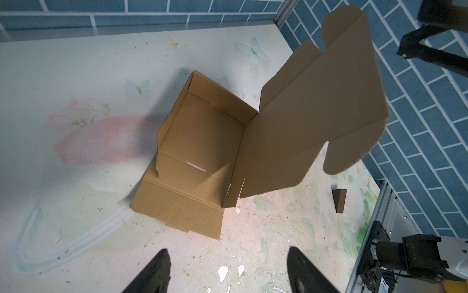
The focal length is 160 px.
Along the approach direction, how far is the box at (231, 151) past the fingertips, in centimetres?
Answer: About 25.2 centimetres, forward only.
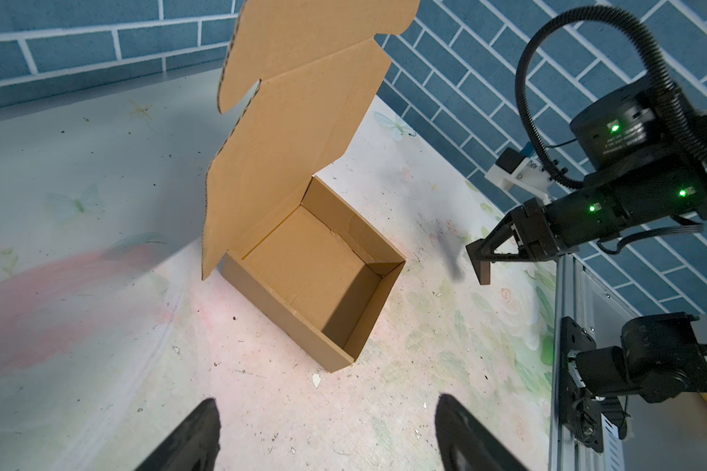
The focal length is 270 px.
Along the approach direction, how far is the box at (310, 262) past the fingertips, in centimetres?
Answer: About 23.0 centimetres, forward only.
